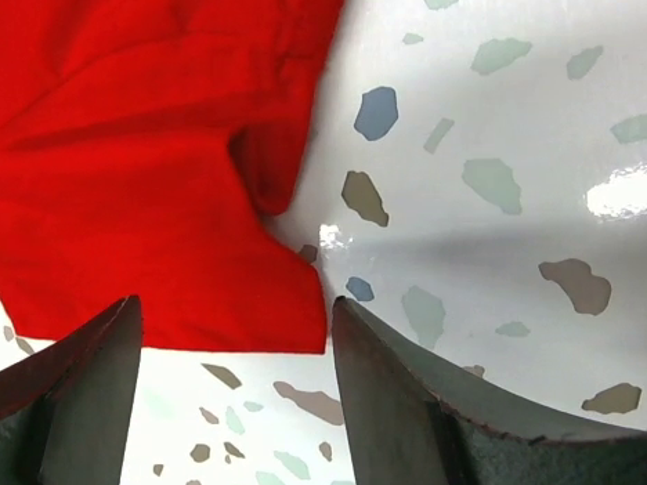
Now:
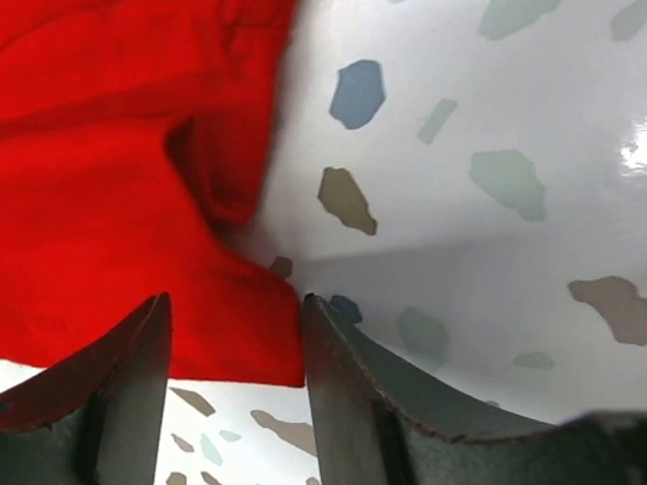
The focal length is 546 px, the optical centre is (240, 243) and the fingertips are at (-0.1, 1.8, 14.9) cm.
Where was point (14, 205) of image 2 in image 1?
[79, 199]
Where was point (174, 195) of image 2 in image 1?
[227, 188]
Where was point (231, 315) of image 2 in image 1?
[264, 292]
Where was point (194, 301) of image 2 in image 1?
[231, 282]
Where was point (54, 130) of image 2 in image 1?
[123, 136]
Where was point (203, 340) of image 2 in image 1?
[237, 316]
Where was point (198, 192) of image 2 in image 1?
[246, 186]
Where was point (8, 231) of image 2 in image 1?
[70, 222]
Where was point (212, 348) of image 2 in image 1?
[244, 324]
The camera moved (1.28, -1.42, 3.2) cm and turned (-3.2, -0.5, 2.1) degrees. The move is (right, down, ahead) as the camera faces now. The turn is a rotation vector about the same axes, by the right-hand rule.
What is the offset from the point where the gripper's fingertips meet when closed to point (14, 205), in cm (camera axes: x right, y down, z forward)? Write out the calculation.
Same point in image 1: (79, 199)
Lens distortion: small
Without the rotation = (79, 199) rotated by (3.2, 0.5, -2.1) degrees = (81, 174)
Parallax in x = 81 - 14 = 67 px
Pixels from centre = 81 - 240 = -159 px
Depth = (focal length * move right - pixels from centre * move ahead) / parallax = (546 * 1.28 - (-159) * 3.2) / 67 = (698.88 - (-508.8)) / 67 = 1207.68 / 67 = 18.0 cm
Right of the camera = (x - centre x) * depth / focal length = (14 - 240) * 18.0 / 546 = -7.5 cm
Down from the camera = (y - centre y) * depth / focal length = (205 - 243) * 18.0 / 546 = -1.3 cm
From the fingertips = (right, down, depth) - fingertips = (-7.5, -1.3, 18.0) - (-0.1, 1.8, 14.9) = (-7.4, -3.1, 3.1) cm
If I closed now, would that point be between the fingertips? no
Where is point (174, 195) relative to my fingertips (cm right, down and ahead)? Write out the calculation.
Same point in image 1: (227, 188)
Lens distortion: small
Without the rotation = (227, 188) rotated by (3.2, 0.5, -2.1) degrees = (229, 157)
Parallax in x = 229 - 174 = 55 px
Pixels from centre = 229 - 240 = -11 px
Depth = (focal length * move right - pixels from centre * move ahead) / parallax = (546 * 1.28 - (-11) * 3.2) / 55 = (698.88 - (-35.2)) / 55 = 734.08 / 55 = 13.3 cm
Right of the camera = (x - centre x) * depth / focal length = (174 - 240) * 13.3 / 546 = -1.6 cm
Down from the camera = (y - centre y) * depth / focal length = (195 - 243) * 13.3 / 546 = -1.2 cm
From the fingertips = (right, down, depth) - fingertips = (-1.6, -1.2, 13.3) - (-0.1, 1.8, 14.9) = (-1.5, -3.0, -1.6) cm
If I closed now, would that point be between the fingertips? no
